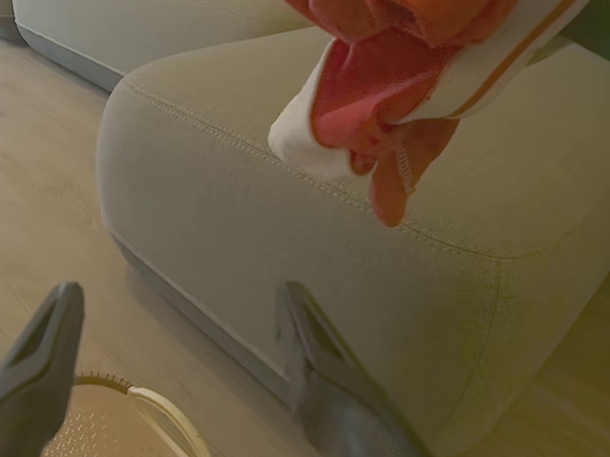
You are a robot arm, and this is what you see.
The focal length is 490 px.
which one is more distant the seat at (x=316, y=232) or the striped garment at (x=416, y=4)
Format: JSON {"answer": "seat"}
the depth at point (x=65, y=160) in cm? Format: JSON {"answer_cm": 105.9}
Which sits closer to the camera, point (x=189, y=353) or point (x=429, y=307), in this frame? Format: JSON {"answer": "point (x=429, y=307)"}
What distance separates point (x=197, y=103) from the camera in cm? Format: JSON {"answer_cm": 54.2}
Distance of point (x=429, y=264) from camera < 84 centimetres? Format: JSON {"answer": true}
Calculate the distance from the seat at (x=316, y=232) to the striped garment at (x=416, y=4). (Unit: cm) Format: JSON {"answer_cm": 29.1}
